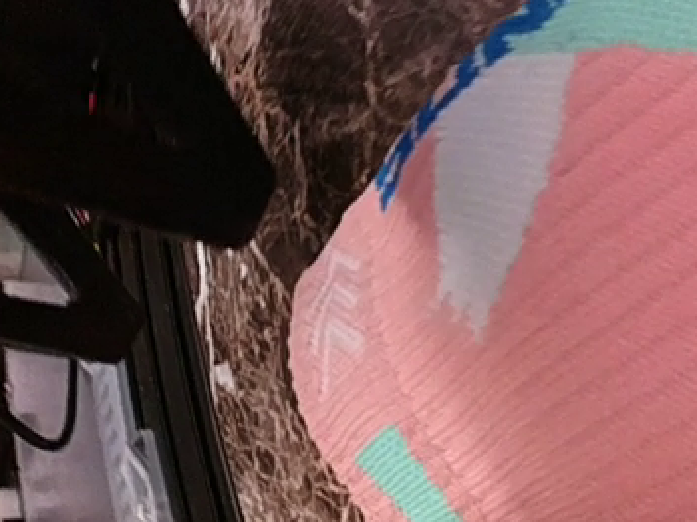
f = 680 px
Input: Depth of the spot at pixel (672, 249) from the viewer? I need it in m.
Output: ~0.07 metres
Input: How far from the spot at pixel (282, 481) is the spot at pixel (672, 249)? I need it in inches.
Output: ~5 inches
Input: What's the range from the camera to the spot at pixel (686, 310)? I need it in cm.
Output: ~7 centimetres
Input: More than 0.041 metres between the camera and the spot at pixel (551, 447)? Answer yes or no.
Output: Yes
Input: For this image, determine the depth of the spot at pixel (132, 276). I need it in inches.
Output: ~11 inches
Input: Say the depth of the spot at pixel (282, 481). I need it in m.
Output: ~0.16 metres
